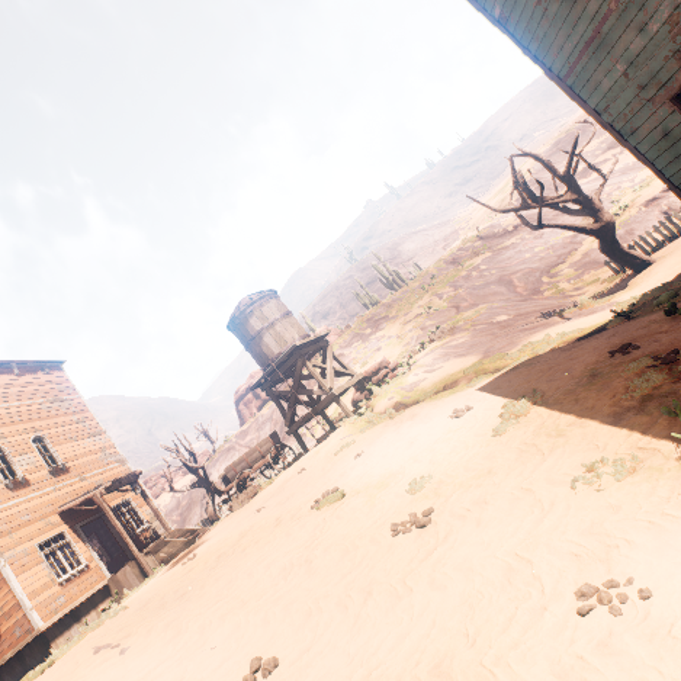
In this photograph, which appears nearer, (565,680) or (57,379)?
(565,680)

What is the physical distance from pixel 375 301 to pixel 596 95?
36860 mm

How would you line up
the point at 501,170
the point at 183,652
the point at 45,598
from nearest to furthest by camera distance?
1. the point at 183,652
2. the point at 45,598
3. the point at 501,170

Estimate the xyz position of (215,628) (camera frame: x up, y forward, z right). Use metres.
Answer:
(-4.57, 7.11, -2.00)

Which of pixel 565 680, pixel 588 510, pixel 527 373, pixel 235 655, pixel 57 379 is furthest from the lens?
pixel 57 379

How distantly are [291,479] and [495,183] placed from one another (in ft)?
235

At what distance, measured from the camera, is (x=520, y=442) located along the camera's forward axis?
25.6 ft

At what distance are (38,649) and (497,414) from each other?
14941 mm

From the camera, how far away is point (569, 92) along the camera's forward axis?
993 centimetres

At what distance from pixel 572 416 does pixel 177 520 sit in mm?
40864

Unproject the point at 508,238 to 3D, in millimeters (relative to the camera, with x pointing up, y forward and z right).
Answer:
(7184, 34804, 11815)

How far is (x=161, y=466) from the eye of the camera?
64886 mm

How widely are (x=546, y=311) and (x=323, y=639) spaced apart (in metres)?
17.4

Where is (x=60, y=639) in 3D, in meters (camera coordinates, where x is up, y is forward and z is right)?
(-9.22, 13.29, -8.63)

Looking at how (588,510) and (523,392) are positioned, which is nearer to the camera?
(588,510)

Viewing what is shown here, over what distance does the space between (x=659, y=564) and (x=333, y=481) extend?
884 centimetres

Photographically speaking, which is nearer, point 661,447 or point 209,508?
point 661,447

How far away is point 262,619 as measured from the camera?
676 cm

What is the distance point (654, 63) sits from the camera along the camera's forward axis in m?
8.27

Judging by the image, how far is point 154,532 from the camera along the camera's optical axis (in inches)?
774

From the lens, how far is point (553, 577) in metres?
4.52

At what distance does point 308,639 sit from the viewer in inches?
223

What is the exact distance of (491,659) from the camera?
3985mm
